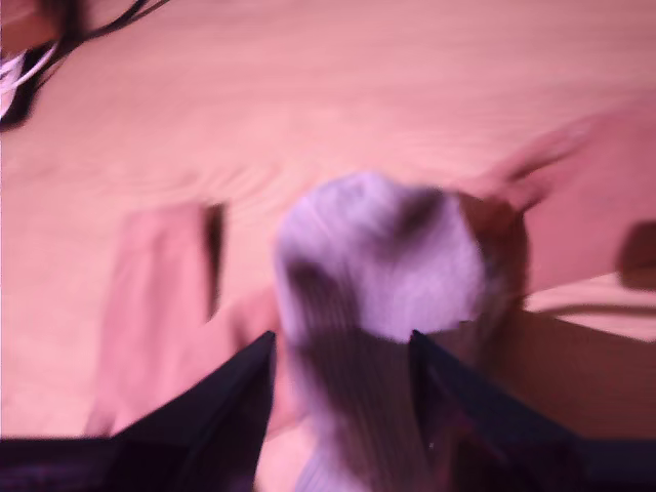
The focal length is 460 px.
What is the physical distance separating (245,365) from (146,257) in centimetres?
19.7

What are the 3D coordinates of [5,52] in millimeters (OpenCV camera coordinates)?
(-280, -166, 392)

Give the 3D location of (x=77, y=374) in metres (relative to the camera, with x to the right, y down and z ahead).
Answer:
(-0.163, 0.080, 0.295)

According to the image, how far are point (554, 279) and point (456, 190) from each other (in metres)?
0.059

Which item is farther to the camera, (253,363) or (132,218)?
(132,218)

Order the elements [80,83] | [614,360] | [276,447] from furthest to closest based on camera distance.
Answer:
[80,83]
[276,447]
[614,360]

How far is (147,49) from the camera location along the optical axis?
36.3cm

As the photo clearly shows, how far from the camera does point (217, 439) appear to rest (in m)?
0.085

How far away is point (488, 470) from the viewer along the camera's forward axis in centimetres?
8.0

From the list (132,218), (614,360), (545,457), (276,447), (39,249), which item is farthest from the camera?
(39,249)

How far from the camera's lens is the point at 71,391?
293 millimetres

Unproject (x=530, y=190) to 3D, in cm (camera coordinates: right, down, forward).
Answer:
(8.3, -2.5, 19.8)

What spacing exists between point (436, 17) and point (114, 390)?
0.276 metres

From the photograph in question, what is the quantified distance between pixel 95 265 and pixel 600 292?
11.73 inches

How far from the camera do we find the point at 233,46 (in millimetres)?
321

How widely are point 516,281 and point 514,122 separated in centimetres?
7.7

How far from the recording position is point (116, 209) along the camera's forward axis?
324 millimetres

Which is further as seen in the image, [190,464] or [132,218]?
[132,218]

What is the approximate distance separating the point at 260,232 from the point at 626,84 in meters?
0.190

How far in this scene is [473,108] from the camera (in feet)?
0.755

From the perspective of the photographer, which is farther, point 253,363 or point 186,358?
point 186,358

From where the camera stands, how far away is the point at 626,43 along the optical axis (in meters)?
0.207

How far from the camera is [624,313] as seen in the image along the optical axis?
17.7cm
